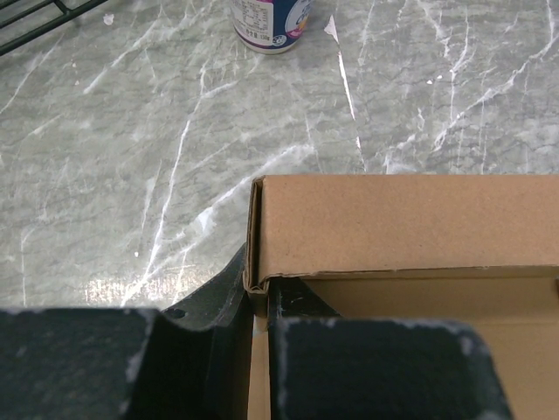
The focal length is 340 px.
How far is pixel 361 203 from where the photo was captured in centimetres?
12.0

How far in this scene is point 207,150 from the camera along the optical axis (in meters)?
0.24

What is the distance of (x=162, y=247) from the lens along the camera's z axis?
0.21 metres

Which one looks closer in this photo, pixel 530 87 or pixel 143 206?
pixel 143 206

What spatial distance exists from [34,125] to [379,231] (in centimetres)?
24.3

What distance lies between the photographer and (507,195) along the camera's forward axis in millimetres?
124

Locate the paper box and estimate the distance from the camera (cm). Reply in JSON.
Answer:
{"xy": [402, 223], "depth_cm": 11.6}

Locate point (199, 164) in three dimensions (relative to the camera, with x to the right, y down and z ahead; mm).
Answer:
(-54, -33, 234)

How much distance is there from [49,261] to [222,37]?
20.3cm

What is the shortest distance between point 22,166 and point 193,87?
0.415 ft

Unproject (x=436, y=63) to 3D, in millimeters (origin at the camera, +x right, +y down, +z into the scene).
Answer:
(129, -122, 277)

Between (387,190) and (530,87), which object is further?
(530,87)

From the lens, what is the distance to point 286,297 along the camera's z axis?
0.09 m

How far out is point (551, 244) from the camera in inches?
4.46

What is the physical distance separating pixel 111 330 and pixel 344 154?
8.95 inches

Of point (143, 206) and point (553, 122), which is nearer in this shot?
point (143, 206)

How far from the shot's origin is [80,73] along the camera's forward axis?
0.25 m

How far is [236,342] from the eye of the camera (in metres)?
0.07
